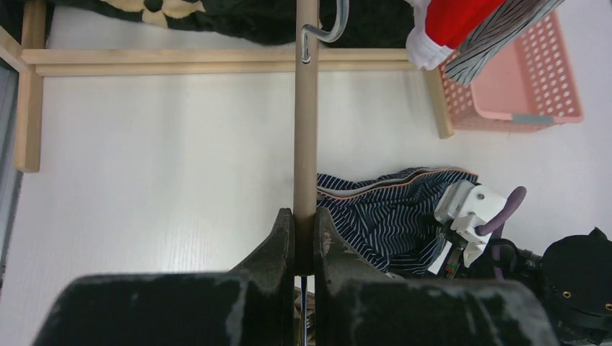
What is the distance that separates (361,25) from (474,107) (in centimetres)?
20.7

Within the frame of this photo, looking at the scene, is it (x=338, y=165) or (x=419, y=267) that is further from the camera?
(x=338, y=165)

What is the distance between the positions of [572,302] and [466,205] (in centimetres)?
10.3

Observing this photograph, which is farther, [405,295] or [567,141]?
[567,141]

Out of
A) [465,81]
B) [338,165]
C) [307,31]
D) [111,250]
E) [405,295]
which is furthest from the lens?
[338,165]

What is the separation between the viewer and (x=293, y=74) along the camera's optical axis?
1.618ft

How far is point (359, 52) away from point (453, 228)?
312 mm

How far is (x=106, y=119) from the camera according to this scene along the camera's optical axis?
415mm

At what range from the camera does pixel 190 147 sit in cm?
43.1

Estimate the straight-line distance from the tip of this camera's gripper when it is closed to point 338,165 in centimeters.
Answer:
32.9

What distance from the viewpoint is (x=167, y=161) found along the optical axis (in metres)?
0.420

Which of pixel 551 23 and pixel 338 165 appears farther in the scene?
pixel 551 23

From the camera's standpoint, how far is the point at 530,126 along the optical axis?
0.526 m

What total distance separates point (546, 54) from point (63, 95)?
0.776 meters

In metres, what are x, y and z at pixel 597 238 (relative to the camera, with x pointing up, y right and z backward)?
(-0.049, 0.216, -0.233)

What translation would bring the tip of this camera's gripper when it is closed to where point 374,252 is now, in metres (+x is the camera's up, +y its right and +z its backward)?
(-0.084, 0.084, -0.256)

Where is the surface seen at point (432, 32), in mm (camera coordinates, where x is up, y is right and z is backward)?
(84, 73, -185)

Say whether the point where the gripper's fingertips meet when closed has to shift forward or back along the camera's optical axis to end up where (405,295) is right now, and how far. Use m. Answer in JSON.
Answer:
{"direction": "back", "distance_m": 0.116}

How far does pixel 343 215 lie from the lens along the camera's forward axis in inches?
16.45

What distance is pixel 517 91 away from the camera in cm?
58.8

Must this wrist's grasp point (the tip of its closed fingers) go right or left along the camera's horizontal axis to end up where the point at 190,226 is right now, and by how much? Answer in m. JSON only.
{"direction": "left", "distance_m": 0.155}

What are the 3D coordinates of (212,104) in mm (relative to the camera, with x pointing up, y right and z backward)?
(101, -143, -452)

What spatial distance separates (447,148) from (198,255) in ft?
1.387

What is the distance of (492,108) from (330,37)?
543 millimetres

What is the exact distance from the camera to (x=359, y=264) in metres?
0.081

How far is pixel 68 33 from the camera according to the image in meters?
0.430

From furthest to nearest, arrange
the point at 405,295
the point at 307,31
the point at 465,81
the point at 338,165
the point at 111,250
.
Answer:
the point at 338,165 → the point at 111,250 → the point at 465,81 → the point at 307,31 → the point at 405,295
